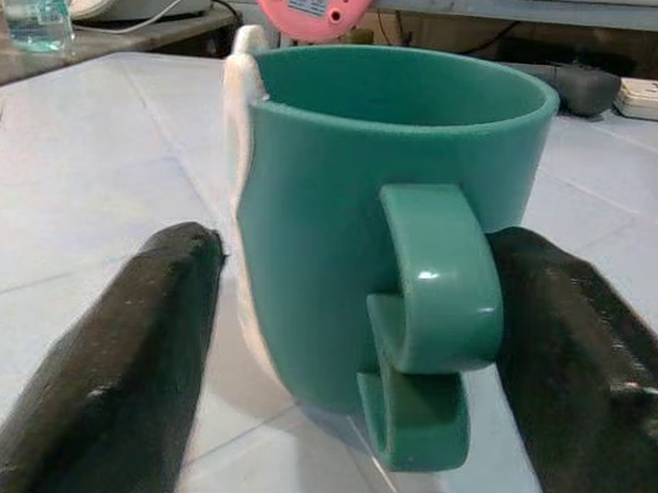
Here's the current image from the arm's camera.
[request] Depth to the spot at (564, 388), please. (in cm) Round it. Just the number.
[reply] 7
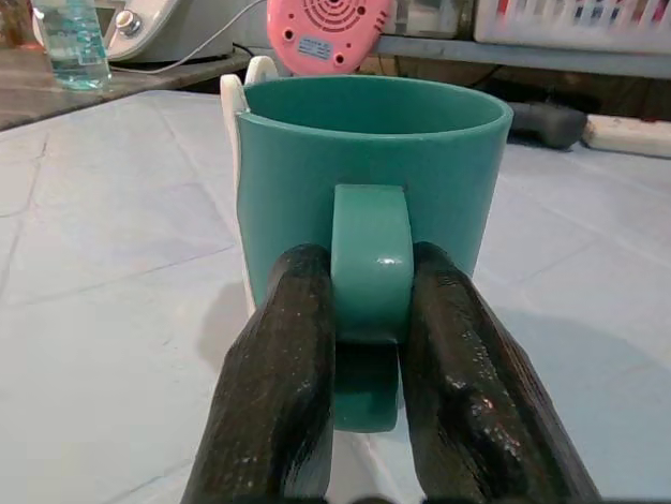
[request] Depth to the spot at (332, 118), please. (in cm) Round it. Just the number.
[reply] 17
